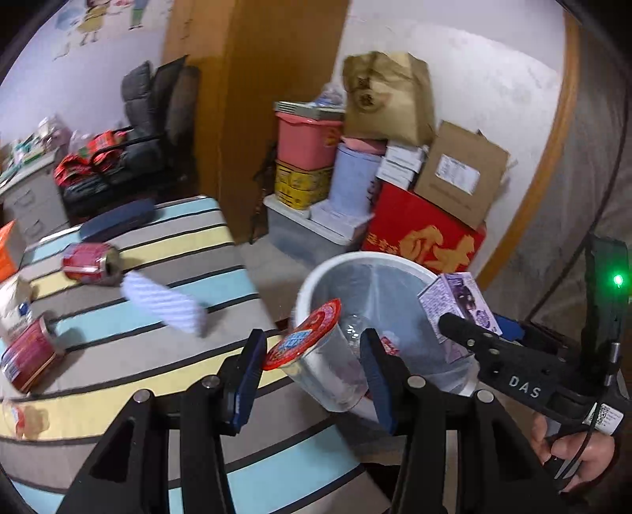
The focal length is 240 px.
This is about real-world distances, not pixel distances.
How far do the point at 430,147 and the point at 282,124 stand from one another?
52.2 centimetres

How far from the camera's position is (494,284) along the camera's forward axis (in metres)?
0.95

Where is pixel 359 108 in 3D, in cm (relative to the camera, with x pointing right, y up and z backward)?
(14.7, 51.2, -62.5)

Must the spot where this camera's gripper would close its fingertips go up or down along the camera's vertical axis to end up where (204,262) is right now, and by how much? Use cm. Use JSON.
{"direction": "up", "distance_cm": 4.8}

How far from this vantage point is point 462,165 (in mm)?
547

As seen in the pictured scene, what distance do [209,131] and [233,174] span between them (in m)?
0.19

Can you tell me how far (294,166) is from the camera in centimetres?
85.4

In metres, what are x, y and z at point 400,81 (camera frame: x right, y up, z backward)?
(0.247, 0.533, -0.488)

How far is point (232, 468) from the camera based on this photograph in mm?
130

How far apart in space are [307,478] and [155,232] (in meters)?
0.36

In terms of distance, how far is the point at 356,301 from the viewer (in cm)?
37.8

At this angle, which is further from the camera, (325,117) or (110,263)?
(325,117)

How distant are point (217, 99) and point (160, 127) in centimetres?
21.4

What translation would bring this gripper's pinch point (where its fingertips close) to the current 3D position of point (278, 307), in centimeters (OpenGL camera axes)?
(-12.4, -9.4, -76.2)

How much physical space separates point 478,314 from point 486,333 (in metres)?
0.04

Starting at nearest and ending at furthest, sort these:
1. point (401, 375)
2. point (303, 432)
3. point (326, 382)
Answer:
point (401, 375) → point (326, 382) → point (303, 432)

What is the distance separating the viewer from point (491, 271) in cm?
75.7

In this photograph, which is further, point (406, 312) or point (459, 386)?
point (406, 312)

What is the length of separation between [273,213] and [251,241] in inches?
7.54

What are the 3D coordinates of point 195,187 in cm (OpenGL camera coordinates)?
(-46.2, 33.7, -84.1)

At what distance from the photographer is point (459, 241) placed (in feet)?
2.20

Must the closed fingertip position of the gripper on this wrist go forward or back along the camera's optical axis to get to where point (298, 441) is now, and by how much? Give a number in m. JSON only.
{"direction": "forward", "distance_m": 0.028}

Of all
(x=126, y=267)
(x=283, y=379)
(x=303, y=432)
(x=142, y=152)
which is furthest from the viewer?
(x=142, y=152)

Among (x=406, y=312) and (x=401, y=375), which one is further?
(x=406, y=312)

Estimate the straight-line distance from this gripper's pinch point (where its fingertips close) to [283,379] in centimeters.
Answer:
9.2

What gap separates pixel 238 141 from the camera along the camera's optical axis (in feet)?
2.45

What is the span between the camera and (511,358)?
0.09 m
